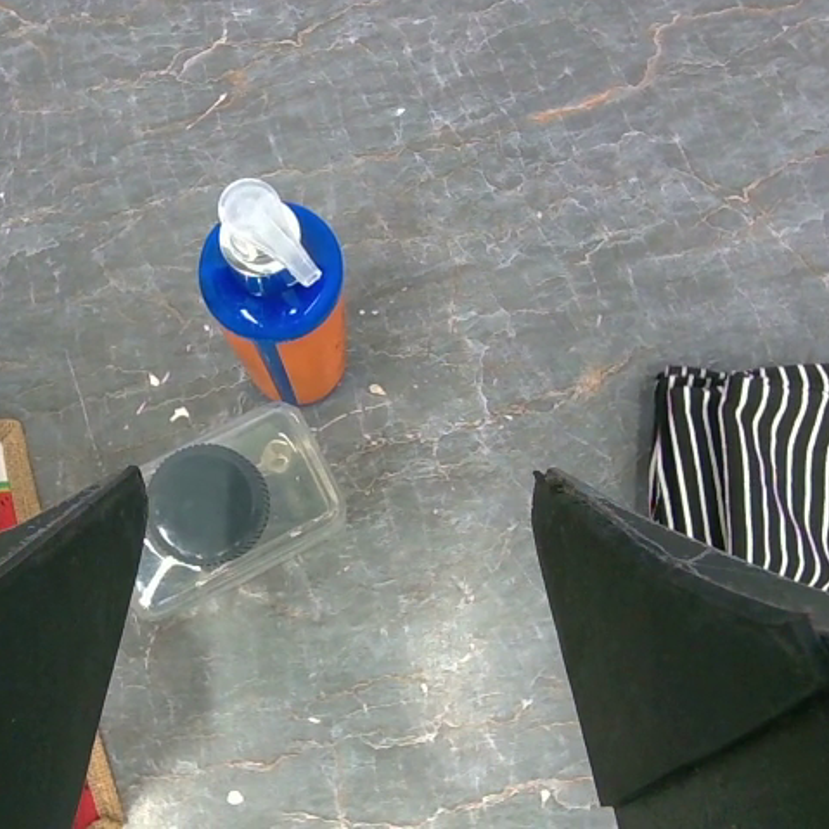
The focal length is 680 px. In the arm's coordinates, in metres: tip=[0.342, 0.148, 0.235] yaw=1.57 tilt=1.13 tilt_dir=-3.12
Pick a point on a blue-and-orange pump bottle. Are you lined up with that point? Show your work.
Blue-and-orange pump bottle: pixel (269, 265)
Spot straight below the gripper: (351, 544)
Gap right in the image: about -0.025 m
Gap up in the image: about 0.083 m
Image right, in the arm's axes = (cos(yaw), sin(yaw)) = (cos(1.57), sin(1.57)) = (0.001, 1.000)
Image up, in the arm's axes = (-sin(yaw), cos(yaw)) = (-1.000, 0.001)
Move = gap right * image right + gap up * image up = -0.025 * (0.001, 1.000) + 0.083 * (-1.000, 0.001) = (-0.083, -0.025) m
Target = tip + move = (0.342, 0.148) + (-0.083, -0.025) = (0.259, 0.123) m
Length of the move = sqrt((-0.083)^2 + (-0.025)^2) = 0.087 m
Lined up (within 0.02 m)? 0.087 >= 0.02, so no
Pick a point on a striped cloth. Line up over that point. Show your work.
Striped cloth: pixel (772, 469)
Spot straight below the gripper: (351, 544)
Gap right in the image: about 0.207 m
Gap up in the image: about 0.033 m
Image right, in the arm's axes = (cos(yaw), sin(yaw)) = (cos(1.57), sin(1.57)) = (0.001, 1.000)
Image up, in the arm's axes = (-sin(yaw), cos(yaw)) = (-1.000, 0.001)
Move = gap right * image right + gap up * image up = 0.207 * (0.001, 1.000) + 0.033 * (-1.000, 0.001) = (-0.033, 0.207) m
Target = tip + move = (0.342, 0.148) + (-0.033, 0.207) = (0.309, 0.355) m
Length of the move = sqrt((-0.033)^2 + 0.207^2) = 0.210 m
Lined up to begin with (within 0.02 m)? 0.210 >= 0.02, so no
